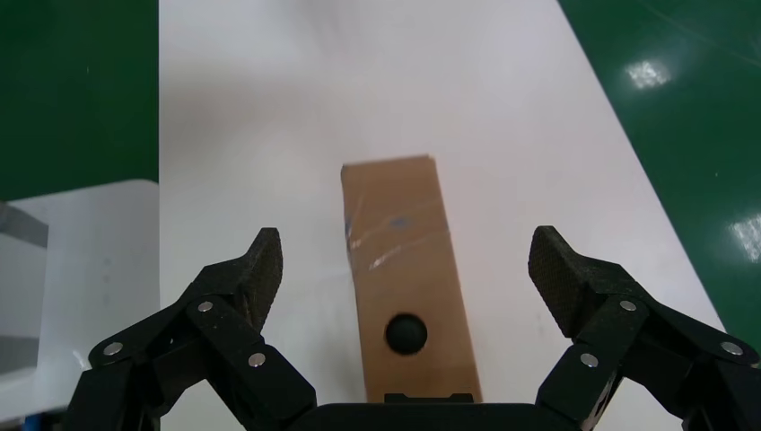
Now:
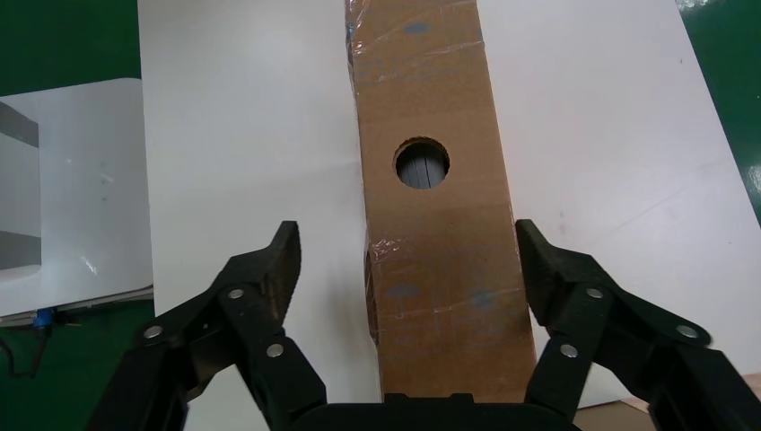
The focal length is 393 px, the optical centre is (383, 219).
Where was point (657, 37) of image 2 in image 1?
[608, 150]
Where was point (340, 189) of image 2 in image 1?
[337, 297]
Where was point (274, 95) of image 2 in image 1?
[275, 211]
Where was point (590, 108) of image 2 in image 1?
[557, 214]
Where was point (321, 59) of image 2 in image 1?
[318, 178]
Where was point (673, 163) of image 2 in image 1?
[635, 261]
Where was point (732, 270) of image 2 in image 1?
hidden
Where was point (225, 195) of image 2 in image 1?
hidden
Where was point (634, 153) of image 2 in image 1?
[599, 254]
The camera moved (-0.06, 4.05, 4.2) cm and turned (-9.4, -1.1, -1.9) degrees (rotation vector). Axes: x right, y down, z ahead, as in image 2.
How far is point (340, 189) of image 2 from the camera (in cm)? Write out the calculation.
Match in image 1: (337, 297)
Lens distortion: small
Corrected for the turn = (337, 297) rotated by (9.4, 1.1, 1.9) degrees = (344, 230)
Shift in y = 230 − 189 = 41 px
Pixels from centre = 230 − 219 = 11 px
Depth = (focal length × move down − pixels from centre × move ahead) ÷ shift = (393 × 4.05 − 11 × 4.2) ÷ 41 = (1591.65 − 46.2) ÷ 41 = 1545.45 ÷ 41 = 37.7 cm
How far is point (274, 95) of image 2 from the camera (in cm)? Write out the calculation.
Match in image 1: (275, 211)
Lens distortion: small
Corrected for the turn = (275, 211) rotated by (9.4, 1.1, 1.9) degrees = (283, 142)
Shift in y = 142 − 95 = 47 px
Pixels from centre = 142 − 219 = -77 px
Depth = (focal length × move down − pixels from centre × move ahead) ÷ shift = (393 × 4.05 − (-77) × 4.2) ÷ 47 = (1591.65 − (-323.4)) ÷ 47 = 1915.05 ÷ 47 = 40.7 cm
